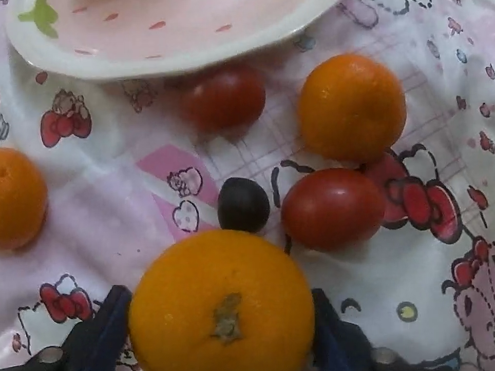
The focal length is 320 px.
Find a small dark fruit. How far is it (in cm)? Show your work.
Position in the image: (244, 208)
Opposite edges: (218, 201), (269, 208)
Apparent size = √((269 − 218)² + (208 − 201)²) = 51 px
Real size ≈ 1.9 cm
Distance = focal length × real size ÷ apparent size = 320 × 1.9 ÷ 51 = 11.9 cm
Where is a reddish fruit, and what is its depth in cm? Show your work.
Position in the image: (335, 208)
Opposite edges: (320, 170), (344, 246)
Apparent size = √((344 − 320)² + (246 − 170)²) = 80 px
Real size ≈ 2.9 cm
Distance = focal length × real size ÷ apparent size = 320 × 2.9 ÷ 80 = 11.6 cm
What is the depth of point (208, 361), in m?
0.079
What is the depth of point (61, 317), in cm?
12.3
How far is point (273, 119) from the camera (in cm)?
13.1
